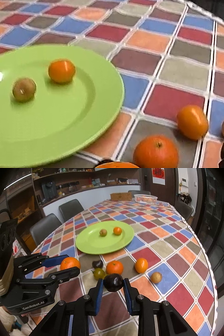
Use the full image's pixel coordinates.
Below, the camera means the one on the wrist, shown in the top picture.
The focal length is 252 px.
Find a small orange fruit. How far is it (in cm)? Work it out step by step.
Pixel: (61, 71)
Edges: (48, 73), (75, 71)
Size in pixels = √((75 − 48)² + (73 − 71)²) = 27 px
Real size ≈ 3.5 cm
Distance = focal length × real size / size in pixels = 252 × 3.5 / 27 = 32.7 cm
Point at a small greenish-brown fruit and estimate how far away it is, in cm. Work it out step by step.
Pixel: (24, 90)
Edges: (24, 77), (24, 103)
Size in pixels = 103 − 77 = 26 px
Real size ≈ 3.0 cm
Distance = focal length × real size / size in pixels = 252 × 3.0 / 26 = 29.1 cm
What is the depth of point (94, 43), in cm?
41.4
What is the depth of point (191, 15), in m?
0.54
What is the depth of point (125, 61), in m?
0.37
